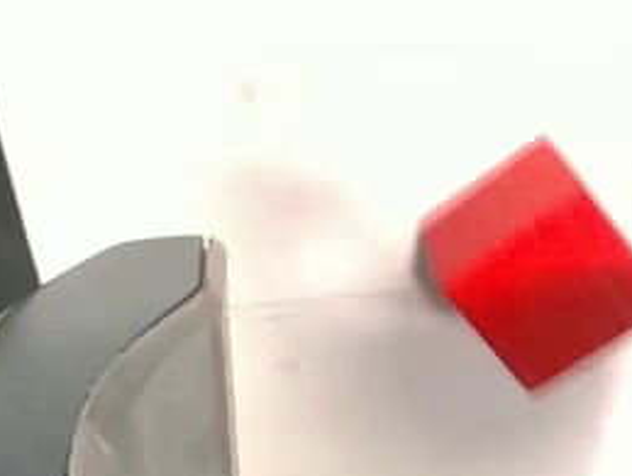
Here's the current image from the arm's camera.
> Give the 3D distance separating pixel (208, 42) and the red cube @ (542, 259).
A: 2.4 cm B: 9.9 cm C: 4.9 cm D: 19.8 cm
B
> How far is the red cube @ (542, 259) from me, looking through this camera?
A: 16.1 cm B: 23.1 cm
B
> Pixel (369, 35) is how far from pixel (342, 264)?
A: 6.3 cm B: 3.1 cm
A
